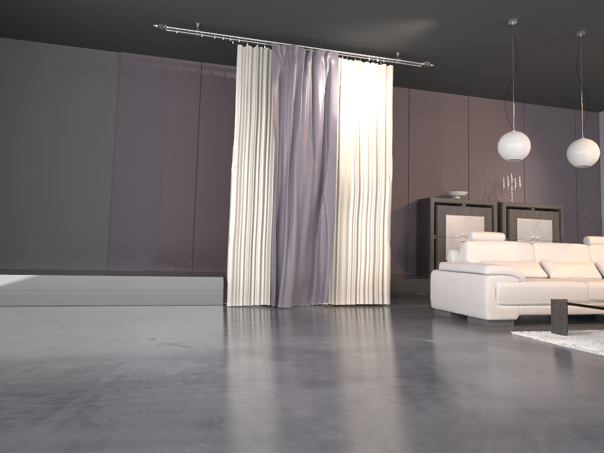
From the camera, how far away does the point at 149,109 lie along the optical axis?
655cm

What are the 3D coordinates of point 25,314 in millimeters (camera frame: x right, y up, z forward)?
(-2389, -979, 4508)

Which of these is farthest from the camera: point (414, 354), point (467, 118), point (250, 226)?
point (467, 118)

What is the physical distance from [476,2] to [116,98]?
427cm

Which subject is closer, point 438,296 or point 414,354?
point 414,354

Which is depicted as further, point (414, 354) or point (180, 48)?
point (180, 48)

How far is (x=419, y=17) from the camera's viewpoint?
5.32 meters

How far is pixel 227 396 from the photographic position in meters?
2.21

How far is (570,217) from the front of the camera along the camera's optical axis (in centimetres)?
830

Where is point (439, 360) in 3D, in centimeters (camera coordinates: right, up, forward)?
(80, -93, 305)

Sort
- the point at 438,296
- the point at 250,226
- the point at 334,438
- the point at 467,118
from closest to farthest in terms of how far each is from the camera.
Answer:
the point at 334,438, the point at 438,296, the point at 250,226, the point at 467,118

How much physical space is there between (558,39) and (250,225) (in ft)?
13.0

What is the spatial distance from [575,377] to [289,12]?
4.10 metres

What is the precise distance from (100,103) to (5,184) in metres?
1.44

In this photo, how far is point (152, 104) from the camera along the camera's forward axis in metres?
6.56

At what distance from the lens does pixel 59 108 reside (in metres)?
6.26

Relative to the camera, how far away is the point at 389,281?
604 cm

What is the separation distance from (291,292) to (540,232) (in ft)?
13.8

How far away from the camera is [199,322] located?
168 inches

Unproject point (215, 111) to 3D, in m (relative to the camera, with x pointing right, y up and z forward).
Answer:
(-1.12, 1.16, 6.78)

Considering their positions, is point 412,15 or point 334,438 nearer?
point 334,438

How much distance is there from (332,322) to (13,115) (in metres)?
4.48

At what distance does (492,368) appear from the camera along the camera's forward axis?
9.45 feet
